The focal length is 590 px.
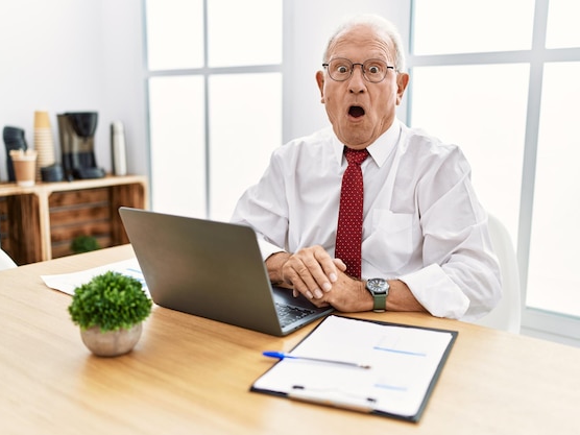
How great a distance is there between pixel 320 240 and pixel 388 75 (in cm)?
50

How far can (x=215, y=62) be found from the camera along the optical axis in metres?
3.13

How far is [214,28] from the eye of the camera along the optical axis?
10.2 feet

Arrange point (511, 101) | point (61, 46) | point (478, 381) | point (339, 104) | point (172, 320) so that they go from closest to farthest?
point (478, 381) → point (172, 320) → point (339, 104) → point (511, 101) → point (61, 46)

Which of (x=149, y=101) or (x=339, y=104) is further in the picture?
(x=149, y=101)

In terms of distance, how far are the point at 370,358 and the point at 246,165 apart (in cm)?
218

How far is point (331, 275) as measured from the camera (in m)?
1.27

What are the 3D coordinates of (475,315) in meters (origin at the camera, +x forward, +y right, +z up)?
(1.46, 0.45, -0.24)

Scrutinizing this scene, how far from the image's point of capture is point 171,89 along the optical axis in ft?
11.0

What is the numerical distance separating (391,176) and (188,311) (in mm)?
689

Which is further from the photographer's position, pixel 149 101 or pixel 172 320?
pixel 149 101

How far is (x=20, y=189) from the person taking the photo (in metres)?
2.95

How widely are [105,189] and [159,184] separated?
331 mm

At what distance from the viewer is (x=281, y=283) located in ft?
4.85

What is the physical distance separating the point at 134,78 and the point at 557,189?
2403 mm

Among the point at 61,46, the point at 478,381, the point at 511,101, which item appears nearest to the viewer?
the point at 478,381

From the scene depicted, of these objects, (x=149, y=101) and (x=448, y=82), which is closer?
(x=448, y=82)

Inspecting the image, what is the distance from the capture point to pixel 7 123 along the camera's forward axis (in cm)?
318

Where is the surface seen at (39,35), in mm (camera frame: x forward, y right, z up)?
(3246, -1374, 994)

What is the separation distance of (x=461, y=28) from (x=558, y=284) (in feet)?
3.37

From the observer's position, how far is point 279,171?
6.02ft

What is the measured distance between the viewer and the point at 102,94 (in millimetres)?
3588

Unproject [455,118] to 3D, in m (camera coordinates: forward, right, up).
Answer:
(2.35, 0.65, 0.39)
